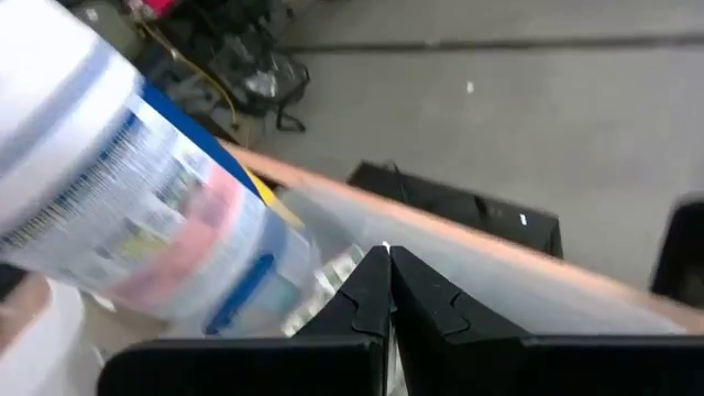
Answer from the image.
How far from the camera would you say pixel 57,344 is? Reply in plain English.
Roughly 31.9 centimetres from the viewpoint.
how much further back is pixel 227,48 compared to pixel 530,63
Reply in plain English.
Pixel 227,48 sits 59.8 centimetres further back.
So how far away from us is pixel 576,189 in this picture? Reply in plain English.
It's about 109.5 centimetres away.
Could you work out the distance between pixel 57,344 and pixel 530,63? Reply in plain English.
My estimate is 169.7 centimetres.
